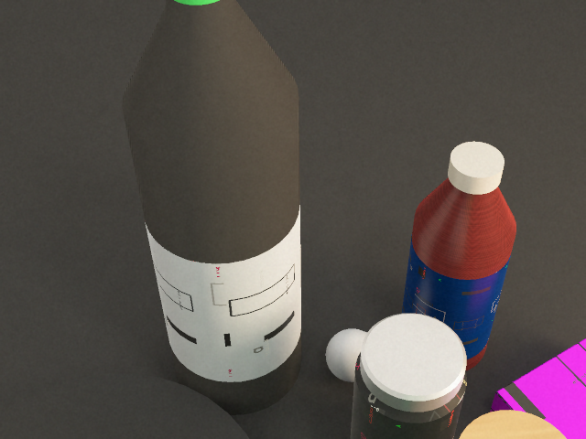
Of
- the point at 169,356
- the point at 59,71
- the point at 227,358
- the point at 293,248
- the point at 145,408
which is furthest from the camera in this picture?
the point at 59,71

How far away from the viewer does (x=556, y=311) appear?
2.056 feet

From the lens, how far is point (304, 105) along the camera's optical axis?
31.09 inches

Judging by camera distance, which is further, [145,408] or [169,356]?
[169,356]

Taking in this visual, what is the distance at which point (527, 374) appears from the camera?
55.8cm

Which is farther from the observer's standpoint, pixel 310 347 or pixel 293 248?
pixel 310 347

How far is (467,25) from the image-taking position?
87.3 centimetres

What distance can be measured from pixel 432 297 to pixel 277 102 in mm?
189

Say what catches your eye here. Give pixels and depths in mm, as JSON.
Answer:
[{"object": "jar", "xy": [408, 380], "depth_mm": 456}]

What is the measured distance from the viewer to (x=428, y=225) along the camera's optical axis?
512 mm

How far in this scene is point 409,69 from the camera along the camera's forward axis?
2.703 ft

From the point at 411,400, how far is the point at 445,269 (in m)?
0.096

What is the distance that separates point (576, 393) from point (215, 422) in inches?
9.01

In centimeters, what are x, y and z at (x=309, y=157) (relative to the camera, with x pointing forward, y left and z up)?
(74.2, -1.4, 5.3)

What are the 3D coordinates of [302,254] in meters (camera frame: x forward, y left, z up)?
(0.667, -0.007, -0.027)

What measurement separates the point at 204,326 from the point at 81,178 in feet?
0.906

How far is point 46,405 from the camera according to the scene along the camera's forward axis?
55.8cm

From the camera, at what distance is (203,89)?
0.392 meters
